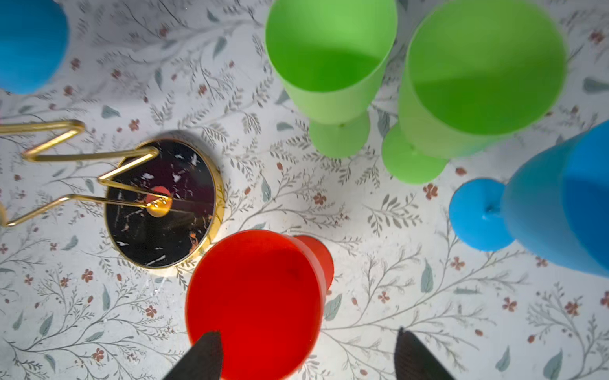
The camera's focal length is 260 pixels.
How far off is the spot at pixel (375, 108) from whoever took this picture? In cm, please.
=> 32.3 cm
Distance of the spot at pixel (220, 325) from the lens? In cm, please.
=> 17.6 cm
I'm checking: the spot at pixel (558, 194) further than 20 cm from the camera? (Y/N)
=> N
